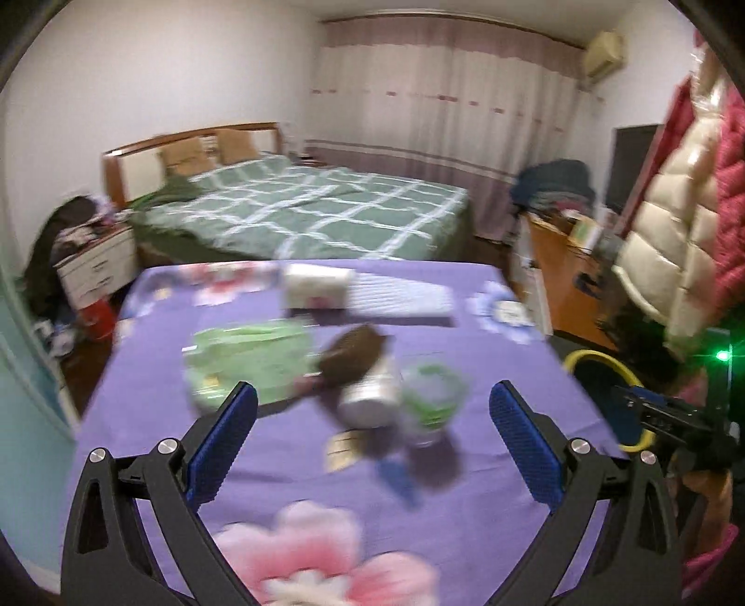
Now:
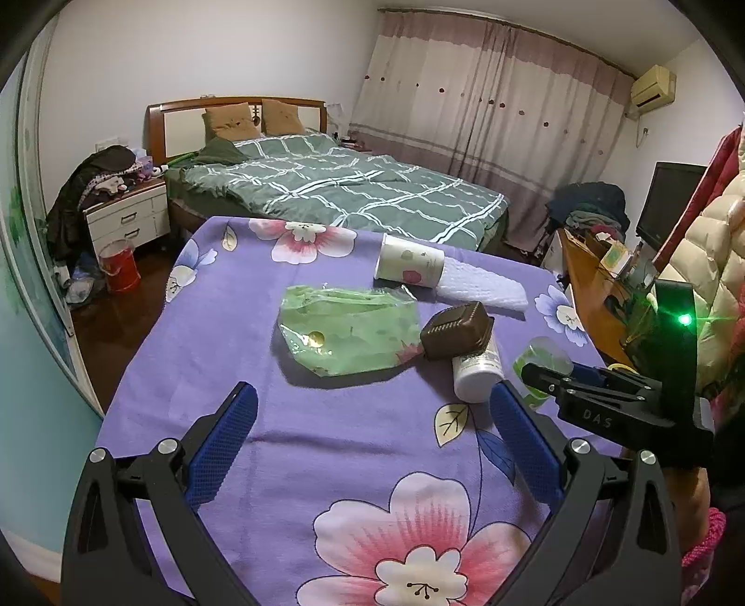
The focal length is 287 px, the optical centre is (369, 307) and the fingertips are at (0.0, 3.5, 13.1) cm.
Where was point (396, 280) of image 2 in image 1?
[305, 307]
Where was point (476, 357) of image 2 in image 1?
[362, 383]
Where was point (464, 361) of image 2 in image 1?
[351, 388]
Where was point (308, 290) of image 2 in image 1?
[215, 332]
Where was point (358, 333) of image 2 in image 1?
[252, 370]
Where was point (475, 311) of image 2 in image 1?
[358, 336]
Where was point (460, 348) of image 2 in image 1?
[347, 376]
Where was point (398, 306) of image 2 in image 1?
[293, 337]
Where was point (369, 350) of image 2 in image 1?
[261, 385]
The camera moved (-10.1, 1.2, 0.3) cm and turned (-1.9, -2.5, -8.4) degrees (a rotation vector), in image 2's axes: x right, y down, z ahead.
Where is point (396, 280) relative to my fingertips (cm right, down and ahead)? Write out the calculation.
Match in image 1: (305, 307)
Lens distortion: small
Corrected for the turn = (305, 307) rotated by (1.9, 2.5, 8.4) degrees = (319, 289)
Parallax in x = 319 − 396 = -77 px
Pixels from centre = 319 − 369 = -50 px
Depth = (focal length × move right − pixels from centre × move ahead) ÷ parallax = (287 × (-10.1) − (-50) × 0.3) ÷ (-77) = (-2898.7 − (-15)) ÷ (-77) = -2883.7 ÷ (-77) = 37.5 cm
Right of the camera = (x − centre x) × depth ÷ focal length = (396 − 369) × 37.5 ÷ 287 = 3.5 cm
Down from the camera = (y − centre y) × depth ÷ focal length = (280 − 307) × 37.5 ÷ 287 = -3.5 cm
From the fingertips = (right, down, depth) − fingertips = (3.5, -3.5, 37.5) − (0.0, 3.5, 13.1) = (3.5, -7.0, 24.4) cm
Between the fingers? no
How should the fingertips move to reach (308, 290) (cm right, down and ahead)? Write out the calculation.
Match in image 1: (215, 332)
Lens distortion: too large to triangulate
Depth by eye ≈ 29.7 cm
Right of the camera = (x − centre x) × depth ÷ focal length = (308 − 369) × 29.7 ÷ 287 = -6.3 cm
Down from the camera = (y − centre y) × depth ÷ focal length = (290 − 307) × 29.7 ÷ 287 = -1.8 cm
From the fingertips = (right, down, depth) − fingertips = (-6.3, -1.8, 29.7) − (0.0, 3.5, 13.1) = (-6.3, -5.3, 16.6) cm
Between the fingers? no
